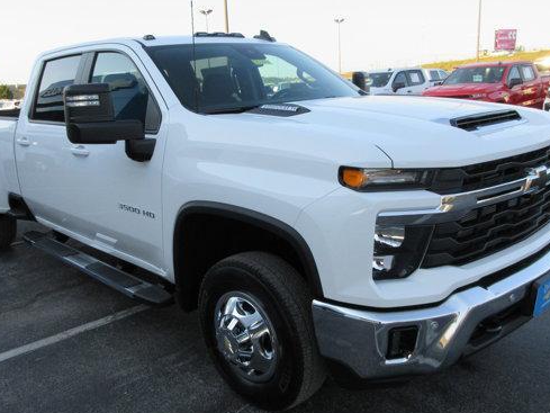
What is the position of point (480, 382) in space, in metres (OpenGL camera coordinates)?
(1.10, -0.94, -3.06)

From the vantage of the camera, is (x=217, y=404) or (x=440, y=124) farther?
(x=217, y=404)

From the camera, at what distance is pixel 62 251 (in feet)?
14.1

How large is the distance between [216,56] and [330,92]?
2.58 ft

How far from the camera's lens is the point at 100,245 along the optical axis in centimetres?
383

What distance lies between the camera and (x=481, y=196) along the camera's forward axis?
7.51 feet

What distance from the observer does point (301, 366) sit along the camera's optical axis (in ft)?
8.04

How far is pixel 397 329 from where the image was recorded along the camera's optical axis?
7.07 ft

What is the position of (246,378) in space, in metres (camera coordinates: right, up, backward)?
(-0.14, -0.87, -2.81)

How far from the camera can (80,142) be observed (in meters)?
2.80

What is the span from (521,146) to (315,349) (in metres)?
1.24

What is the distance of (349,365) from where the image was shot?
2257 millimetres

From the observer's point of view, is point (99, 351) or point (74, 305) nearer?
point (99, 351)

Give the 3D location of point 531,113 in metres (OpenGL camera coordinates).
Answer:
(1.32, 0.48, -2.99)

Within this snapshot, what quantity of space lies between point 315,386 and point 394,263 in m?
0.74

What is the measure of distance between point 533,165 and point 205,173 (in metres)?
1.51

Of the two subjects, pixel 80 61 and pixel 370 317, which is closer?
pixel 370 317

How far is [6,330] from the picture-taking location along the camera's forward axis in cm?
393

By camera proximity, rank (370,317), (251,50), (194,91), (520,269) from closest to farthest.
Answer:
(370,317) < (520,269) < (194,91) < (251,50)

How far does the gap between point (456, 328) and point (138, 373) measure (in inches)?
75.4

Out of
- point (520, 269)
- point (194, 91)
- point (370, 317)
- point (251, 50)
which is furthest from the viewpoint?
point (251, 50)

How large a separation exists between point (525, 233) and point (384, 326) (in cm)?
101

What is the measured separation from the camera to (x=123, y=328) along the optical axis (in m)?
3.91
